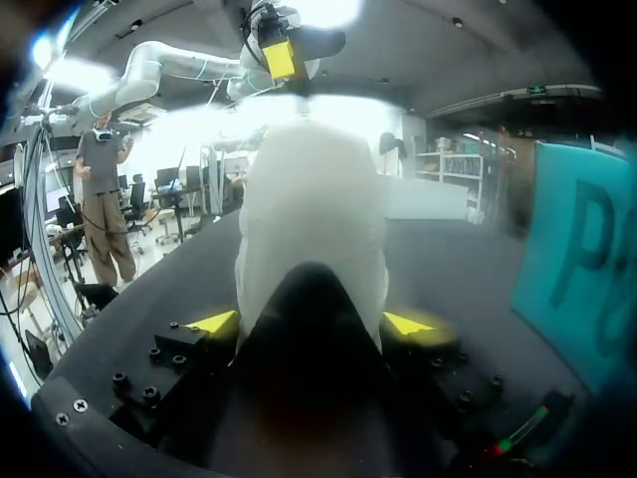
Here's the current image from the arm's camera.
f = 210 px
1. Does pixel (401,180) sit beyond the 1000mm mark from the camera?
no
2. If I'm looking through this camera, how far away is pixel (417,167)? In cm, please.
444.3cm, roughly.
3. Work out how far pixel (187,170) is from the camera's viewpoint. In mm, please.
The depth is 2026mm.
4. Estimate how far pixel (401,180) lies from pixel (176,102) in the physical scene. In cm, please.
Around 538.5cm.
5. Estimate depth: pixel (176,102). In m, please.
It's about 3.309m away.
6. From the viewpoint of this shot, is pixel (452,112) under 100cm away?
no
